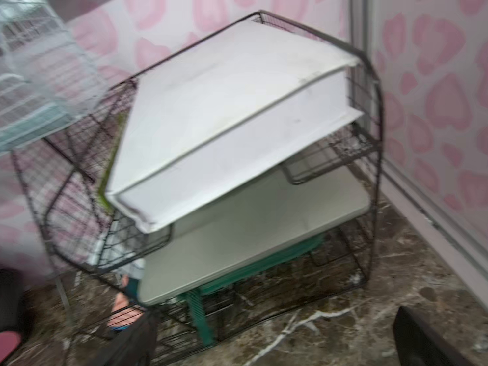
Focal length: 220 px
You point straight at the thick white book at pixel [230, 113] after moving 27 mm to the left and 69 mm up.
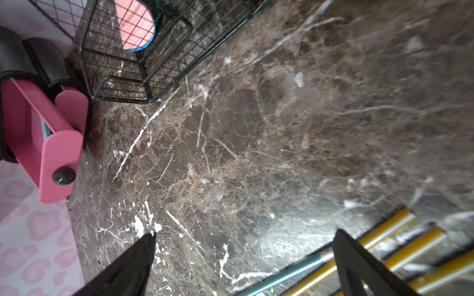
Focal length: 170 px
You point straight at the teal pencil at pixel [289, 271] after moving 47 mm to the right and 82 mm down.
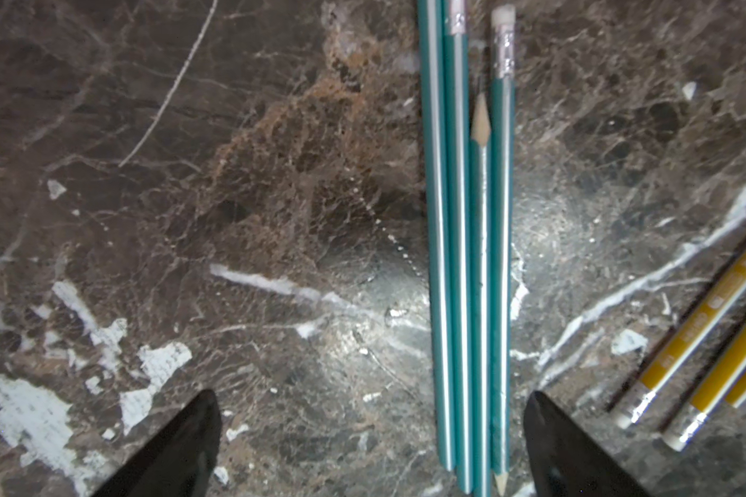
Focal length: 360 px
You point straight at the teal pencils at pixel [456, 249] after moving 31 mm to the right and 19 mm up.
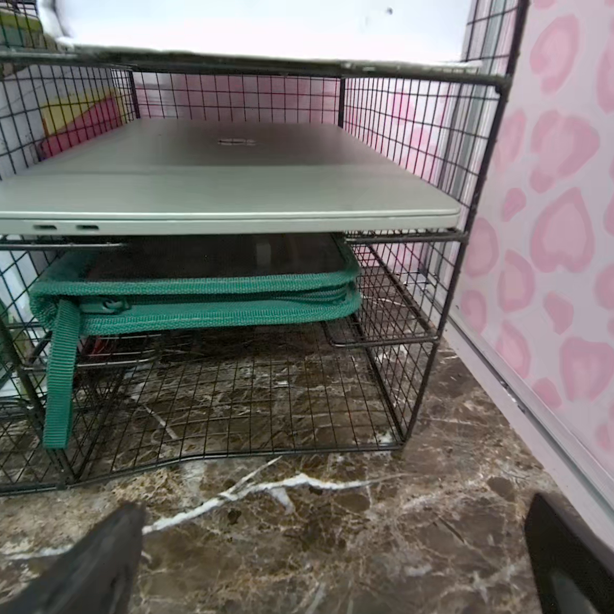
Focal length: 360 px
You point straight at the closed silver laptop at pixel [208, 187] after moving 57 mm to the left and 64 mm up.
